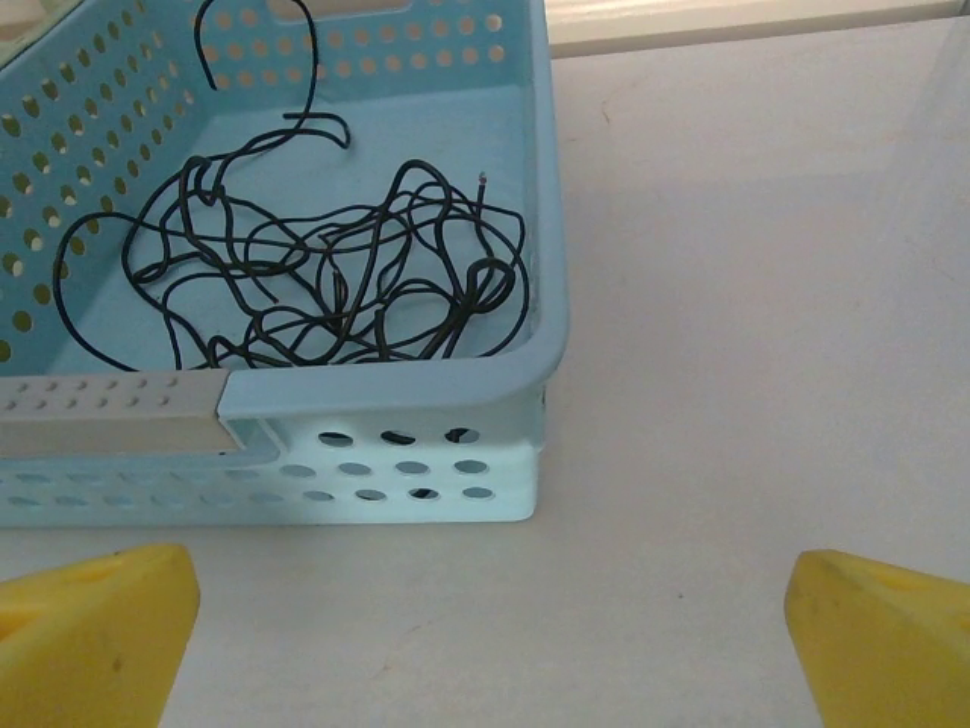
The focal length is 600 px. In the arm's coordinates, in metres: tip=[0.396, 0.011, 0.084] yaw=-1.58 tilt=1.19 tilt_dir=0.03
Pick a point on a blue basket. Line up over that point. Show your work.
Blue basket: pixel (394, 389)
Going straight down, the gripper lands at: (516, 687)
Offset right in the picture ≈ -0.016 m
Offset up in the picture ≈ 0.031 m
Picture right, in the arm's axes = (cos(yaw), sin(yaw)) = (cos(-1.58), sin(-1.58)) = (-0.009, -1.000)
Picture up, in the arm's axes = (-sin(yaw), cos(yaw)) = (1.000, -0.009)
Move = offset right × picture right + offset up × picture up = -0.016 × (-0.009, -1.000) + 0.031 × (1.000, -0.009) = (0.031, 0.016) m
Target = tip + move = (0.396, 0.011) + (0.031, 0.016) = (0.427, 0.027) m
Length of the move = √(0.031² + 0.016²) = 0.035 m
Already lined up (within 0.02 m)? 0.035 ≥ 0.02, so no
